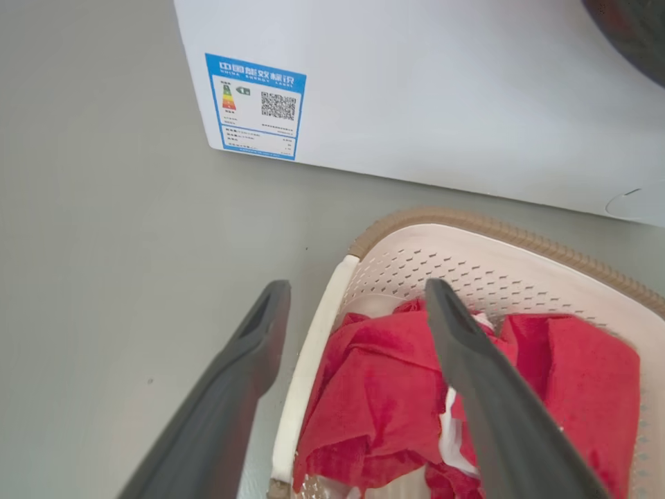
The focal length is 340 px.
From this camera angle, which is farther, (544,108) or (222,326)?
(222,326)

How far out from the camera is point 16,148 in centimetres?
34.1

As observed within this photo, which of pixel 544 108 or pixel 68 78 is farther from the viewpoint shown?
pixel 68 78

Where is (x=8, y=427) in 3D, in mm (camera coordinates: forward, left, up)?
(273, 254, -139)

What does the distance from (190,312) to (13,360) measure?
14.0cm

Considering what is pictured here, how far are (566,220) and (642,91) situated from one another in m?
0.239

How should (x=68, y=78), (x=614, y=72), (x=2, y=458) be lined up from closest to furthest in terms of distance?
(x=614, y=72) < (x=2, y=458) < (x=68, y=78)

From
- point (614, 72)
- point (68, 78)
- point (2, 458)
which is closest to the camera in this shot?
point (614, 72)

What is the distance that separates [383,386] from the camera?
0.239 meters

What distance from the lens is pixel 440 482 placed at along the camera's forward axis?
0.265 metres

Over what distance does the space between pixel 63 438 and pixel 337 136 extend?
1.077 ft

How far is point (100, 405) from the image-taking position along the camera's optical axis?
0.938 ft

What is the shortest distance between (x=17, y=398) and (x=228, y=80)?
11.84 inches

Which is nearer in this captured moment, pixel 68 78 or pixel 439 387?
pixel 439 387

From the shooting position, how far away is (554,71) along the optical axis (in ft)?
0.655

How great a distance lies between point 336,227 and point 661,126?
29.3cm

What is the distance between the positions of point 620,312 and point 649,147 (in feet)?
0.486

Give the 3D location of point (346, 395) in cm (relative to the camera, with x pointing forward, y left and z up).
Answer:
(23.3, -1.0, -10.1)

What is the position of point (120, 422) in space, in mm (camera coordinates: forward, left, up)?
(284, 172, -140)

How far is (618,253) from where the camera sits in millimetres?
411

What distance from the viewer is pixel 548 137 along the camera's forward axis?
26.4cm

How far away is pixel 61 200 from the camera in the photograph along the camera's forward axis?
0.331 m

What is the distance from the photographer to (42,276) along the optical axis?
1.015ft
